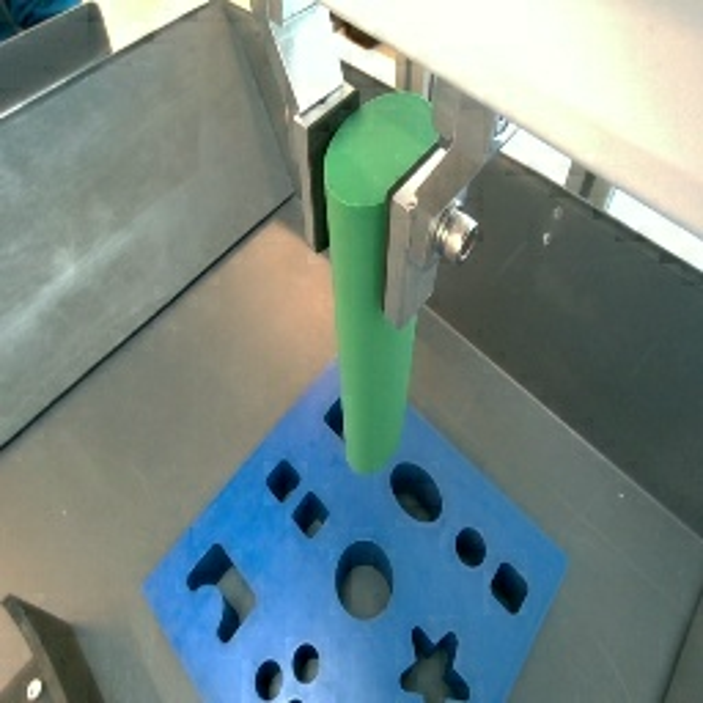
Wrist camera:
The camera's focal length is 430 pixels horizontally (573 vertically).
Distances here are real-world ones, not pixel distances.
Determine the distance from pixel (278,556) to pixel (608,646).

About 265 mm, straight-line.

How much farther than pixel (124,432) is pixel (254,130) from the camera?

Around 122 mm, I think.

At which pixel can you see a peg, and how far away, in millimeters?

(372,333), 150 mm

